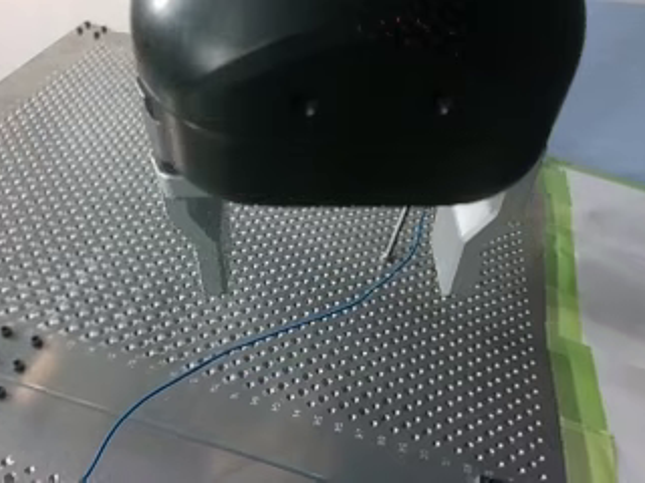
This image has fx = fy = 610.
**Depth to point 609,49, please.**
The depth is 50.9 inches.

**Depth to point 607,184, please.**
The depth is 40.9 inches.

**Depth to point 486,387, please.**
The depth is 24.9 inches.

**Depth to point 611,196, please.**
The depth is 39.7 inches.

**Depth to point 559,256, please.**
The depth is 33.1 inches.

